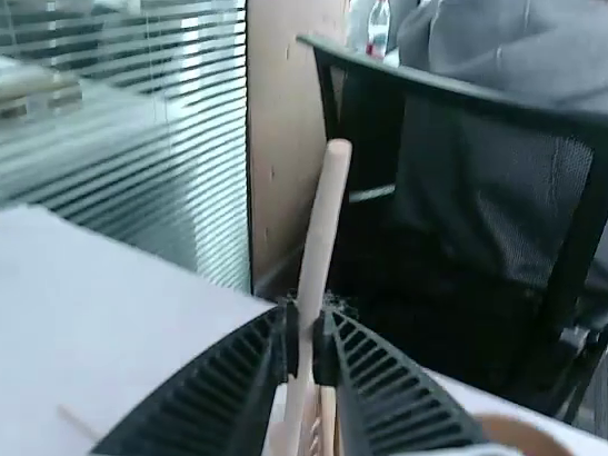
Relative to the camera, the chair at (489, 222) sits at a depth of 707 mm.
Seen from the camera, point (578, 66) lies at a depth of 652 mm.
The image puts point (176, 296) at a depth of 569 mm.
